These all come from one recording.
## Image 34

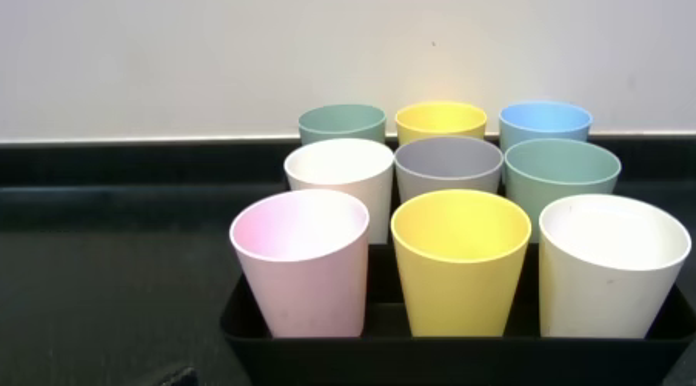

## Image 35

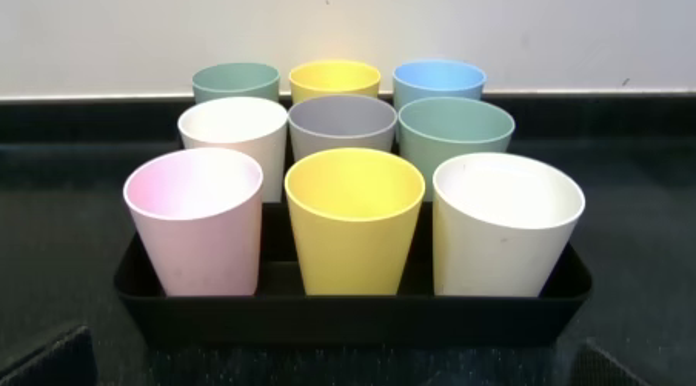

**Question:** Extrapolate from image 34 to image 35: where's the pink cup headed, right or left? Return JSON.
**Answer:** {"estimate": "left"}

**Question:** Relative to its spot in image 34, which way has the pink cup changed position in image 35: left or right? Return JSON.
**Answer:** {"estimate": "left"}

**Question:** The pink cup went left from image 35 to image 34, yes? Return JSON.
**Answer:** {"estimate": "no"}

